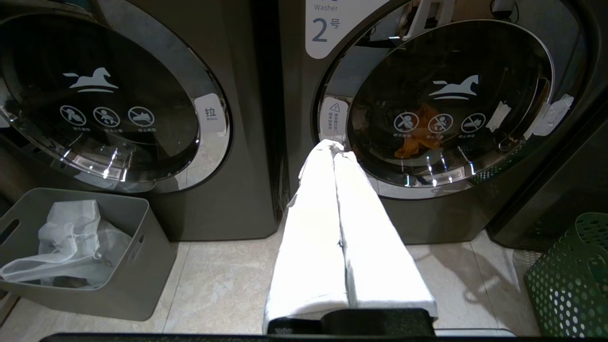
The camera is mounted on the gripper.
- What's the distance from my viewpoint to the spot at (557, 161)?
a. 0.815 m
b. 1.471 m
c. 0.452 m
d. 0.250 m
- a
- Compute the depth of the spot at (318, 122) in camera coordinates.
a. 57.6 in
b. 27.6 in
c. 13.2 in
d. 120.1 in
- b
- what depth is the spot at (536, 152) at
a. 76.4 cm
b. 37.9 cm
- a
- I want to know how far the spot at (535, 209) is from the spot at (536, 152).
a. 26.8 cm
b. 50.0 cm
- a
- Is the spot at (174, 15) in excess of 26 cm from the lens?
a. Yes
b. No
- a
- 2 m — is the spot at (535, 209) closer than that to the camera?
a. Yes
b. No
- a
